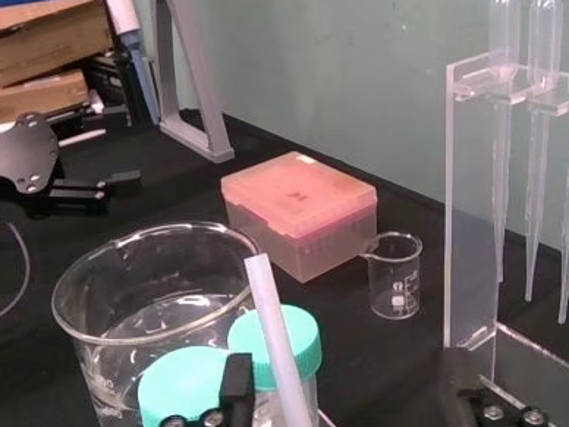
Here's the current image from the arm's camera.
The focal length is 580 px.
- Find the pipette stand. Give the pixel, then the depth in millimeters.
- (474, 238), 316 mm
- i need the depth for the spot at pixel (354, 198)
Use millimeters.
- 452 mm from the camera.
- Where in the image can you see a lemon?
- I'd need a view that shows the lemon, and this one doesn't.
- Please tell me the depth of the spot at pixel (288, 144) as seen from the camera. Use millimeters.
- Its depth is about 703 mm.
